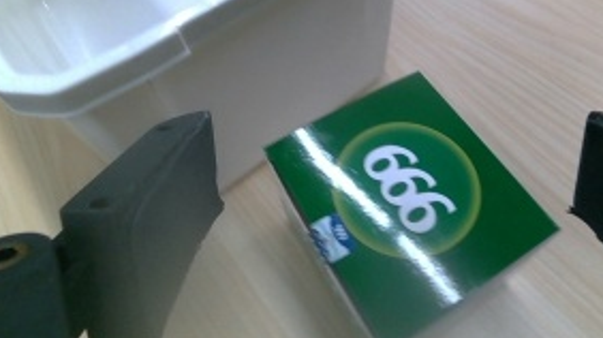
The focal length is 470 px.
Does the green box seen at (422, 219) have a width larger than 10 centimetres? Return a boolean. false
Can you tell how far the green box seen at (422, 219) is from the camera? 16.5 centimetres
